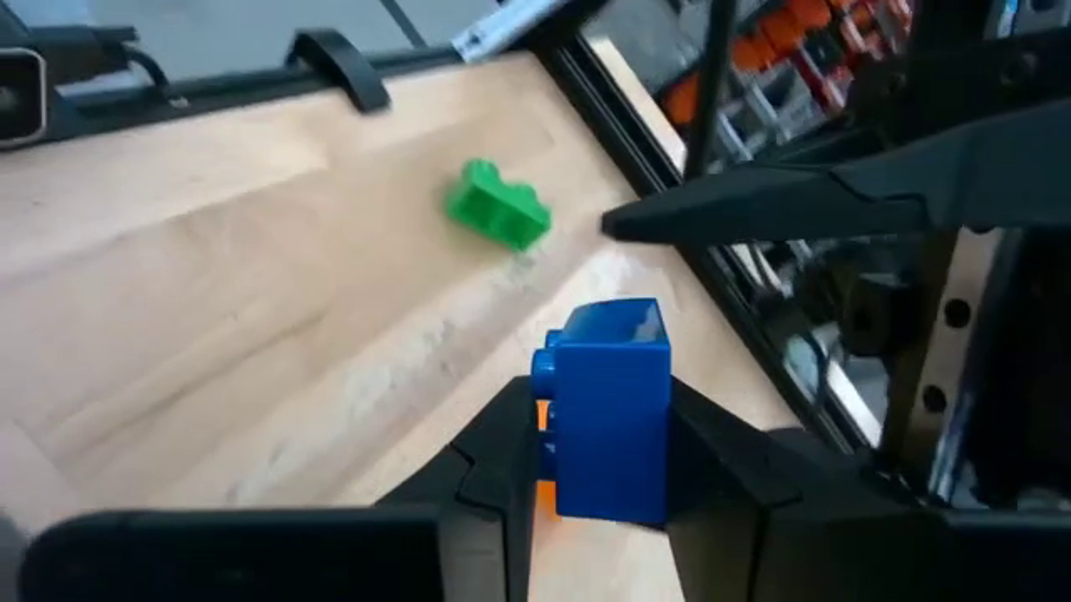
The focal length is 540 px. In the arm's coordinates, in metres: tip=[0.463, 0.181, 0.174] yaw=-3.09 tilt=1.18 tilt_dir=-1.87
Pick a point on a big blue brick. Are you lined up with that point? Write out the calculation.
Big blue brick: pixel (599, 367)
Spot straight below the gripper: (590, 396)
Error right in the picture ~ -0.013 m
Error up in the picture ~ -0.006 m (measured in the arm's xy plane; from this camera angle, the point appears above the landing spot)
Picture right, in the arm's axes = (cos(yaw), sin(yaw)) = (cos(-3.09), sin(-3.09)) = (-0.999, -0.052)
Picture up, in the arm's axes = (-sin(yaw), cos(yaw)) = (0.052, -0.999)
Move = error right * picture right + error up * picture up = -0.013 * (-0.999, -0.052) + (-0.006) * (0.052, -0.999) = (0.013, 0.007) m
Target = tip + move = (0.463, 0.181) + (0.013, 0.007) = (0.476, 0.188) m
Length of the move = sqrt(0.013**2 + 0.007**2) = 0.015 m
Lined up (within 0.02 m)? 0.015 < 0.02, so yes
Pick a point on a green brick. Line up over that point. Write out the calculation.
Green brick: pixel (496, 206)
Spot straight below the gripper: (590, 396)
Error right in the picture ~ 0.053 m (measured in the arm's xy plane; from this camera angle, the point appears left of the landing spot)
Error up in the picture ~ 0.213 m
Picture right, in the arm's axes = (cos(yaw), sin(yaw)) = (cos(-3.09), sin(-3.09)) = (-0.999, -0.052)
Picture up, in the arm's axes = (-sin(yaw), cos(yaw)) = (0.052, -0.999)
Move = error right * picture right + error up * picture up = 0.053 * (-0.999, -0.052) + 0.213 * (0.052, -0.999) = (-0.042, -0.216) m
Target = tip + move = (0.463, 0.181) + (-0.042, -0.216) = (0.421, -0.035) m
Length of the move = sqrt((-0.042)**2 + (-0.216)**2) = 0.220 m
Lined up before moving (within 0.02 m)? 0.220 >= 0.02, so no
